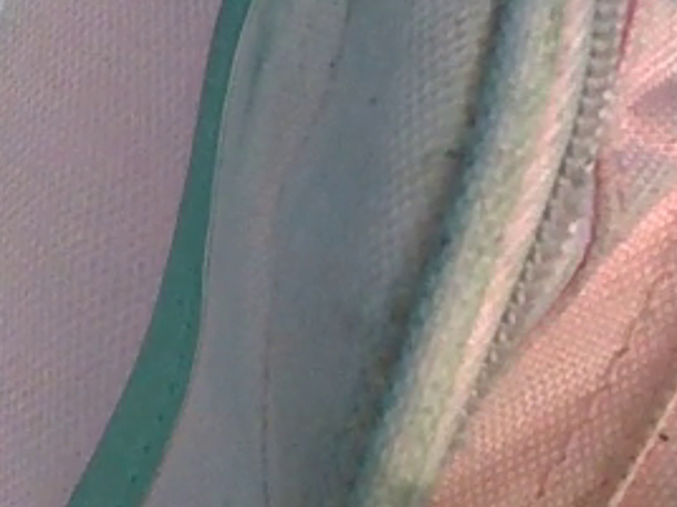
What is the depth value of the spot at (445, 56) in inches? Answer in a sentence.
Measured from the camera, the spot at (445, 56) is 3.2 inches away.
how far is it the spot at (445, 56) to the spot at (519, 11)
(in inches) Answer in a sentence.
The spot at (445, 56) and the spot at (519, 11) are 0.3 inches apart.
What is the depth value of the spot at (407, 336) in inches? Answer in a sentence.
The spot at (407, 336) is at a depth of 3.0 inches.
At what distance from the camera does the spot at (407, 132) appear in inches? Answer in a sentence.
The distance from the camera to the spot at (407, 132) is 3.2 inches.
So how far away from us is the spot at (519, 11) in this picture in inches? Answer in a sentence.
The depth of the spot at (519, 11) is 3.1 inches.
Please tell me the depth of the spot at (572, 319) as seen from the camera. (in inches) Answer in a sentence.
From the lens, the spot at (572, 319) is about 3.7 inches away.
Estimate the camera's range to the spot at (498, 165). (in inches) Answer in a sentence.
Measured from the camera, the spot at (498, 165) is 3.0 inches away.
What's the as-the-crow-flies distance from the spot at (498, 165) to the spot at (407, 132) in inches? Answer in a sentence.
The estimated distance from the spot at (407, 132) to the spot at (498, 165) is 0.3 inches.
